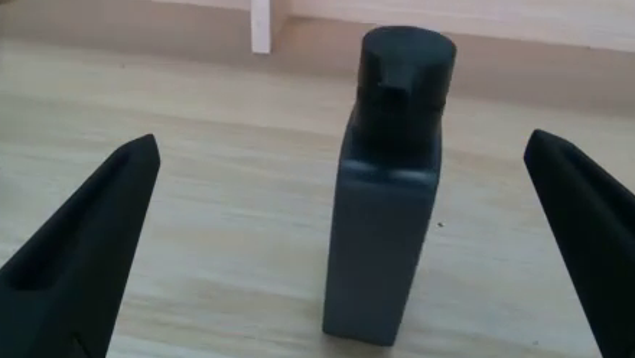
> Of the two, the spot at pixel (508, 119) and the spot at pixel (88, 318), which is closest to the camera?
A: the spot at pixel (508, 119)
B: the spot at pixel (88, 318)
B
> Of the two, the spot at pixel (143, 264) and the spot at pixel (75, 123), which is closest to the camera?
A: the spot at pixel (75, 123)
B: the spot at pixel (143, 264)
B
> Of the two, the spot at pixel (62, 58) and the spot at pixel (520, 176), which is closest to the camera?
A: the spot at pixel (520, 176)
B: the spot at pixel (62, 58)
A
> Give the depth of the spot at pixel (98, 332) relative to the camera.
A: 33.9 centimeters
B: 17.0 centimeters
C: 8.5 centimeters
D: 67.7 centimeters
C
